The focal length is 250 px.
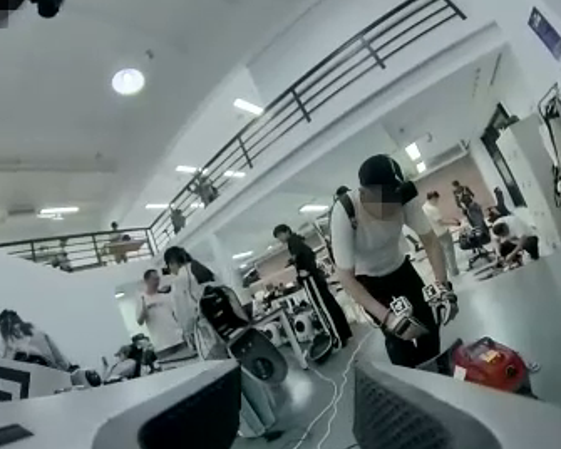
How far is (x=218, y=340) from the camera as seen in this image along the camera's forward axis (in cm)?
158.2

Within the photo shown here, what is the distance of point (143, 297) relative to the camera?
279.6cm

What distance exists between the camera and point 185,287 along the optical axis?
69.72 inches

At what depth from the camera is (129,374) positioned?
10.327ft

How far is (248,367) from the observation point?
1.635 meters
